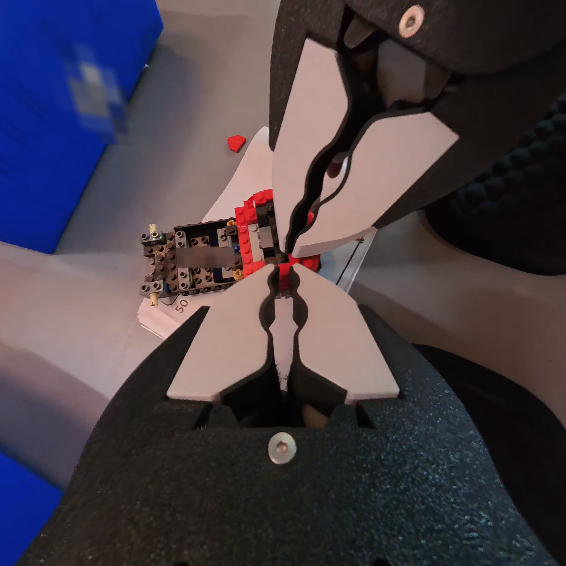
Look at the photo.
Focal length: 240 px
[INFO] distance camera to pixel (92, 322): 18cm
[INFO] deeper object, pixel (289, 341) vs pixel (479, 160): pixel (289, 341)
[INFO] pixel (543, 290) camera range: 17cm
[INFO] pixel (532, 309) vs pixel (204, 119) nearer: pixel (532, 309)
